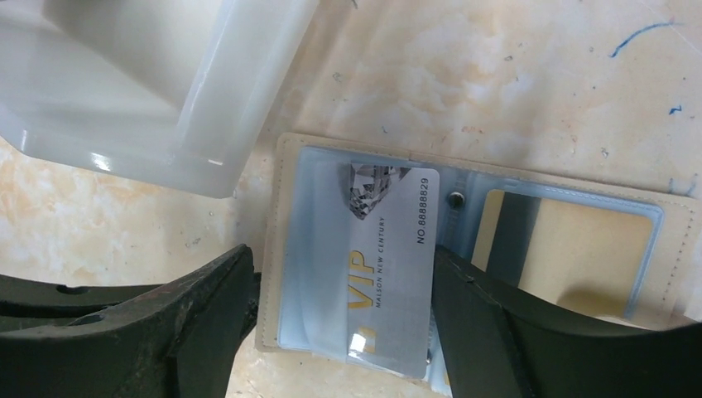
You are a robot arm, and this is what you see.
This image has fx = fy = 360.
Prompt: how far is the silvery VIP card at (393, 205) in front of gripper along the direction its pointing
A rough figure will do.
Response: 1 centimeter

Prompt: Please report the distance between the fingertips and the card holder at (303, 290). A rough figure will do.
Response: 3 centimeters

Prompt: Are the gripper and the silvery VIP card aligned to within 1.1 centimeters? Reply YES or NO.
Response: NO

